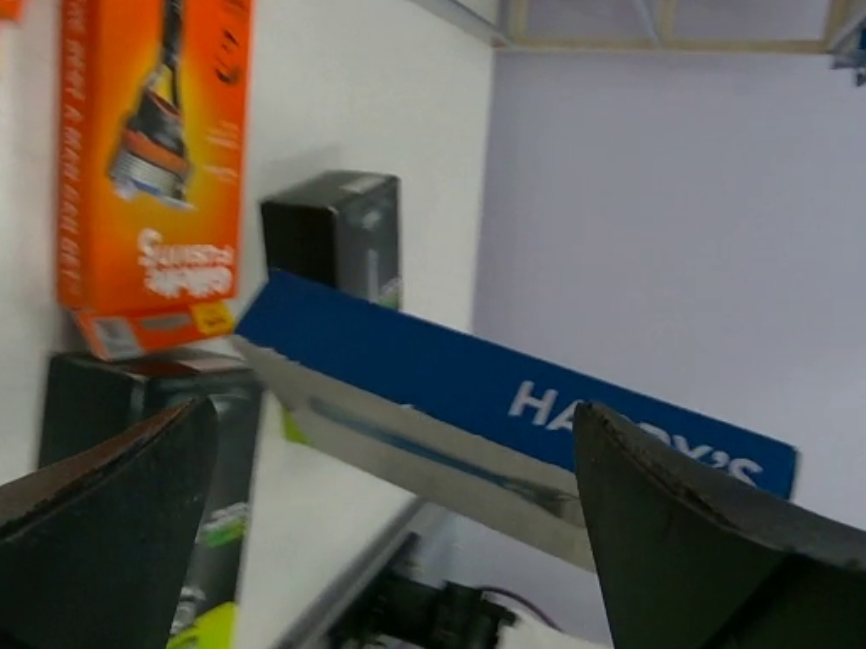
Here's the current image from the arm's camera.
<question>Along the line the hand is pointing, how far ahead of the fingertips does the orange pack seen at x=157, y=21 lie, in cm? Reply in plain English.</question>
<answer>20.6 cm more.</answer>
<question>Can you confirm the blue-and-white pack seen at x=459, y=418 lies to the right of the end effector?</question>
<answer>Yes.</answer>
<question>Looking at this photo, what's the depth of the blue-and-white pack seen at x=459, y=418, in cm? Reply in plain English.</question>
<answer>21.6 cm from the camera.</answer>
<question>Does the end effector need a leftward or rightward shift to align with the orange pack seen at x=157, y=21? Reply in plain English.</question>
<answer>Pretty sure it's left.</answer>
